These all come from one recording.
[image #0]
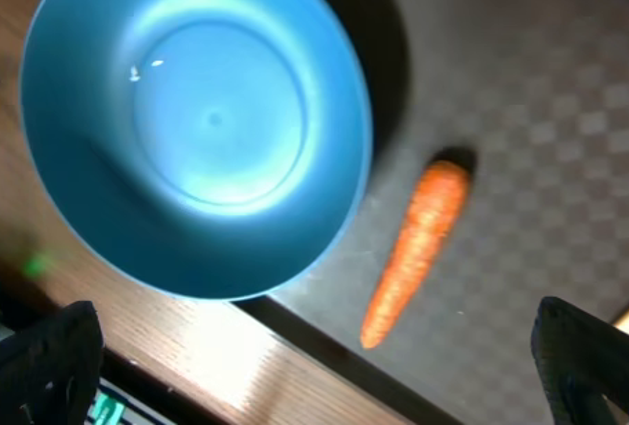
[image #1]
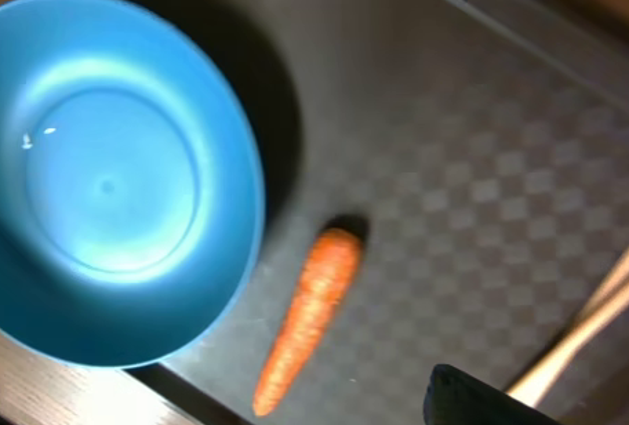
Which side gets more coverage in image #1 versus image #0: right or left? right
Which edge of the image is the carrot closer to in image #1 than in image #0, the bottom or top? bottom
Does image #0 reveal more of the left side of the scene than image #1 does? yes
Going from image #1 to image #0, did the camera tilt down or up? down
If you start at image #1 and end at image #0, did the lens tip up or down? down
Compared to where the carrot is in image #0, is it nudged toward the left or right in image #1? left
